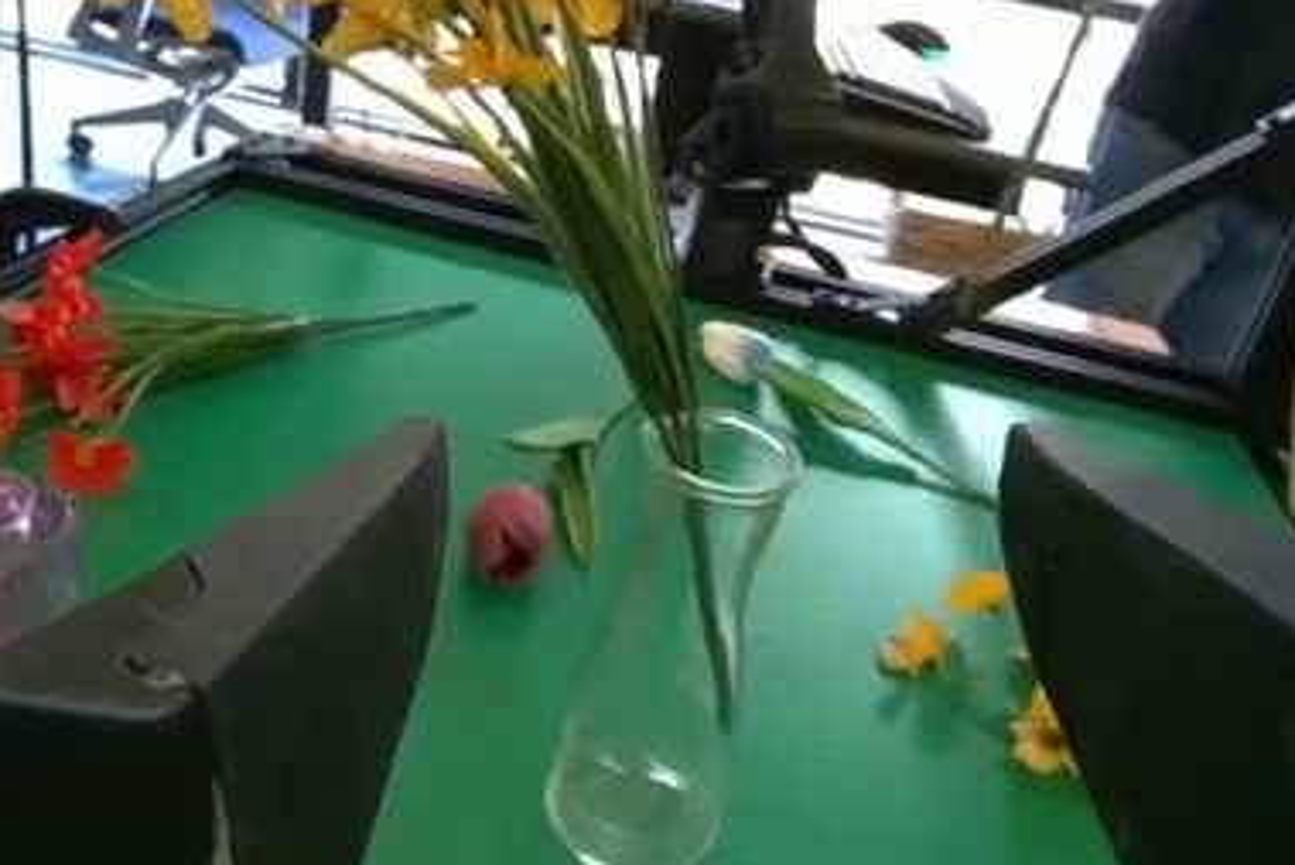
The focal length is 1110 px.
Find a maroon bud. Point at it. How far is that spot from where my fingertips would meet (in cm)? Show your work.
Where the fingertips would meet: at (707, 487), depth ≈ 11.0 cm
Maroon bud: at (507, 528), depth ≈ 45.3 cm
Ahead = object depth − fingertip depth = 45.3 − 11.0 = 34.3 cm
Right of the fingertips ≈ -5.0 cm
Down from the fingertips ≈ 7.7 cm
Distance = √(ahead² + right² + down²) = √(34.3² + (-5.0)² + 7.7²) = 35.5 cm
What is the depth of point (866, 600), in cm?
49.9
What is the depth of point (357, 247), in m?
0.750
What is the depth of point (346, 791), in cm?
8.1
